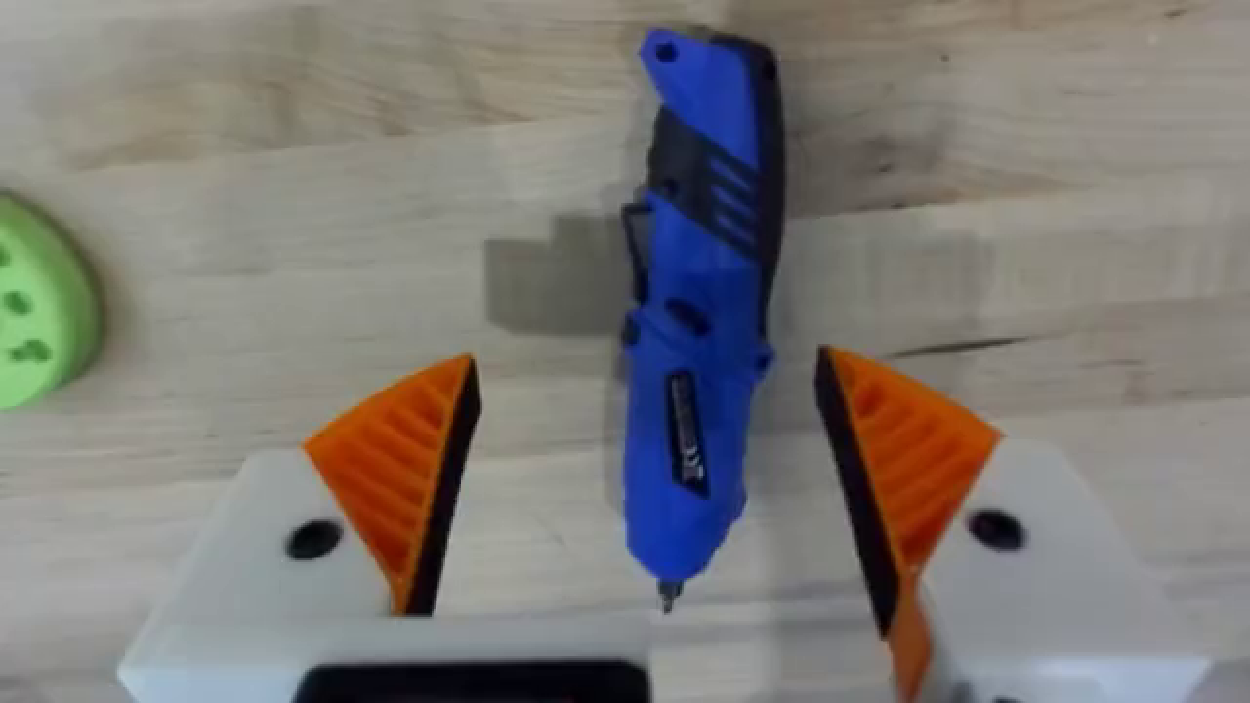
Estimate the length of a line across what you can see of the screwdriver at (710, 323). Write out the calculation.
Actual size ≈ 5.0 cm
Opposite edges: (626, 319), (766, 326)
Size in the image = √((766 - 626)² + (326 - 319)²) = 140 px
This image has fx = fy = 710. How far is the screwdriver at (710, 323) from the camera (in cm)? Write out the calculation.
Distance from the camera = focal length × actual size / size in the image = 710 × 5.0 / 140 = 25.4 cm
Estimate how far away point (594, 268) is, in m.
0.28
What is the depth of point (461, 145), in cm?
26.6
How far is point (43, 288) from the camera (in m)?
0.27
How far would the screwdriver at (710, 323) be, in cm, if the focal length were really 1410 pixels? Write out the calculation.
Distance from the camera = focal length × actual size / size in the image = 1410 × 5.0 / 140 = 50.4 cm
